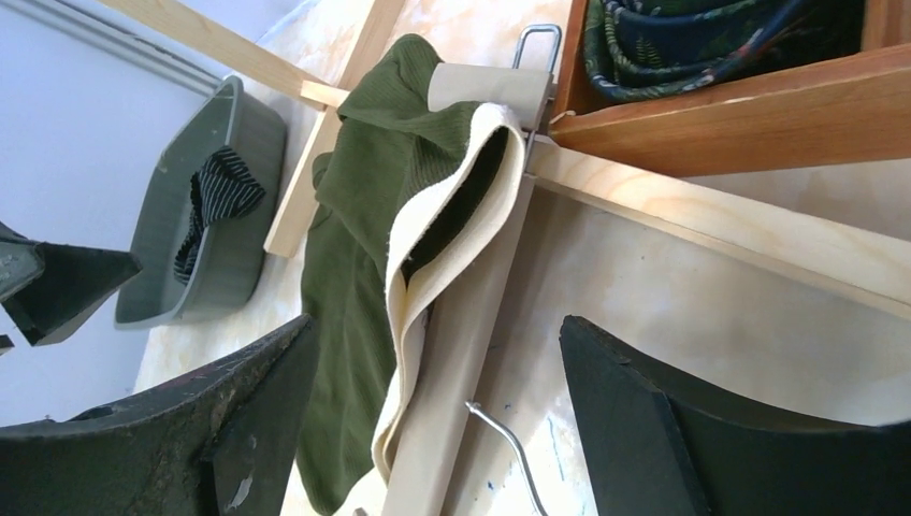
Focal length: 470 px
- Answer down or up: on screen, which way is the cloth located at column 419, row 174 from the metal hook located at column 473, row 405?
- Up.
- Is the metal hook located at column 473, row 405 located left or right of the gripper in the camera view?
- Right.
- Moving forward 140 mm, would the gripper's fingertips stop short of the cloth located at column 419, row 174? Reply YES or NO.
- NO.
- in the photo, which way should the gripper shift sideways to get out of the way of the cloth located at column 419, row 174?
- Right.
